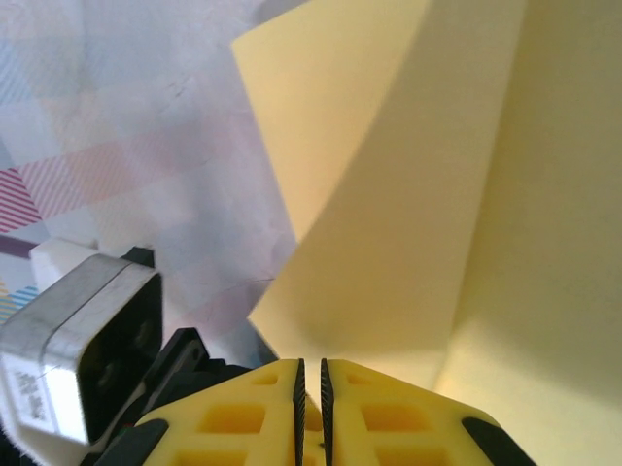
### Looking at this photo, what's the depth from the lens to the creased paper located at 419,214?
~91 millimetres

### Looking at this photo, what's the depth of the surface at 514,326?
~85 millimetres

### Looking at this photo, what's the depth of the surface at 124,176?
~224 millimetres

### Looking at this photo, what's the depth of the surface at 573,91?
~61 millimetres

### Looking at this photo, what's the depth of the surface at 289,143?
~112 millimetres

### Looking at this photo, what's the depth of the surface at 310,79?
~98 millimetres

